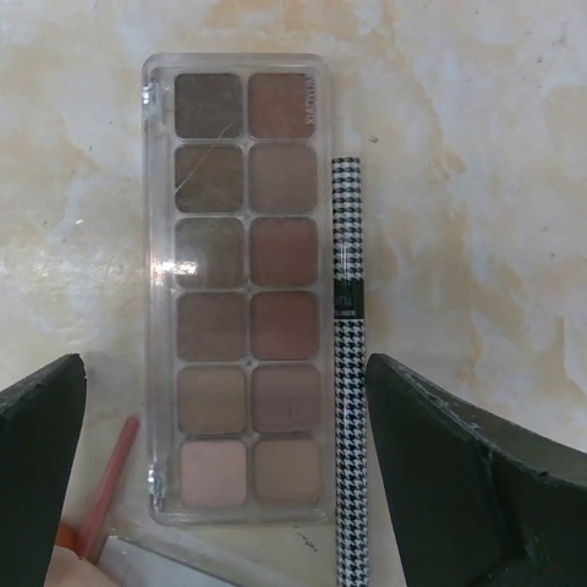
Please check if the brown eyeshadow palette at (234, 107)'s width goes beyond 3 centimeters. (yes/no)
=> yes
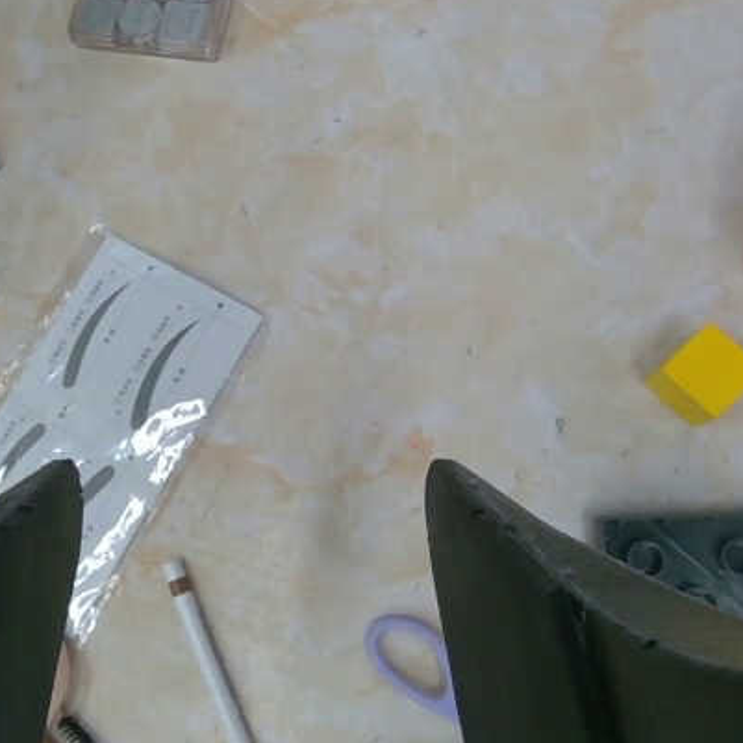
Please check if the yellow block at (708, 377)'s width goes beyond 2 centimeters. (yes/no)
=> yes
